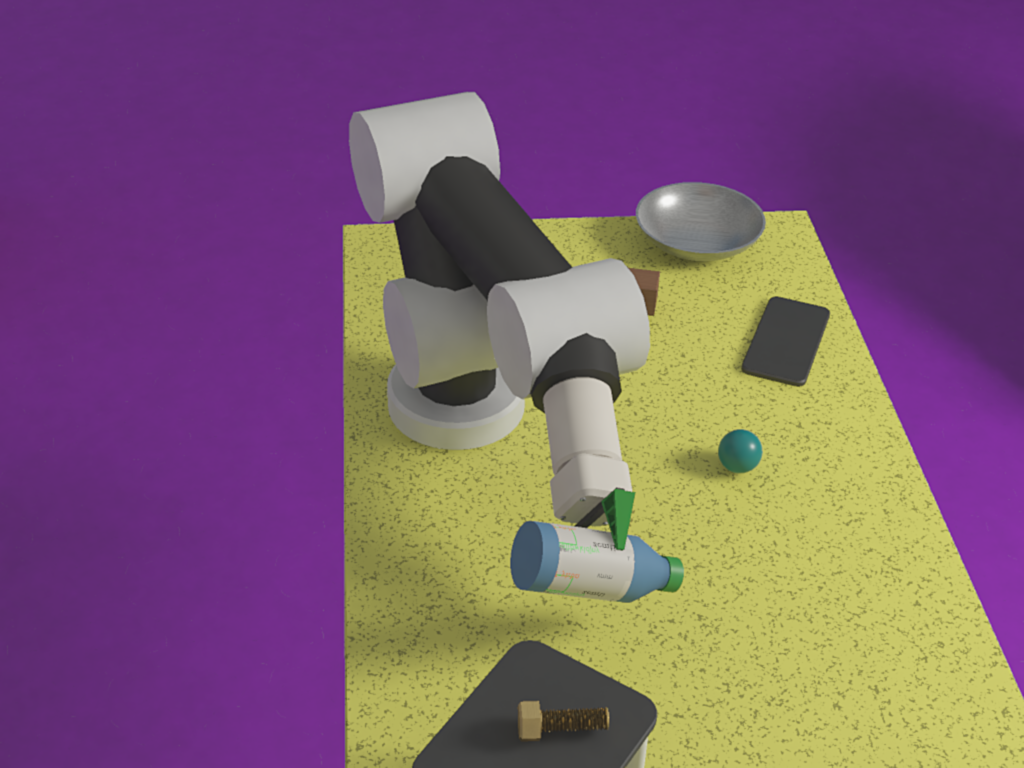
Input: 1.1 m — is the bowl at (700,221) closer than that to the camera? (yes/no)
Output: No.
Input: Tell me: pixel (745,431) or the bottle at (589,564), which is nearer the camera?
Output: The bottle at (589,564).
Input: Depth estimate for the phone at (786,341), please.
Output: 1.59 m.
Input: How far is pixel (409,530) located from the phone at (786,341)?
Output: 0.48 m.
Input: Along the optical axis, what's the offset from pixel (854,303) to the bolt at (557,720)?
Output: -2.03 m.
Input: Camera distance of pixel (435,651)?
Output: 1.26 m.
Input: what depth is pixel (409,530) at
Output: 1.37 m.
